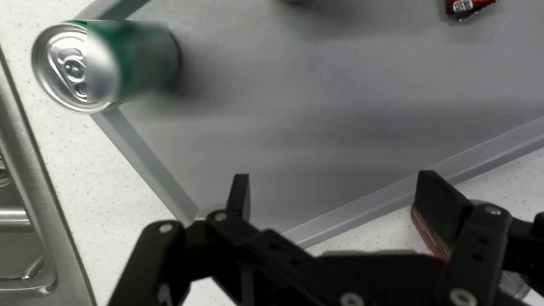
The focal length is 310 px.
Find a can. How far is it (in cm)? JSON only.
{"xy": [103, 60], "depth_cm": 18.3}
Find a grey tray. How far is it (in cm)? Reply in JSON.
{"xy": [344, 94], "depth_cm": 28.5}
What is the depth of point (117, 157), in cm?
32.8
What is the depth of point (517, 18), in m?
0.253
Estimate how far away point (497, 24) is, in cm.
25.6
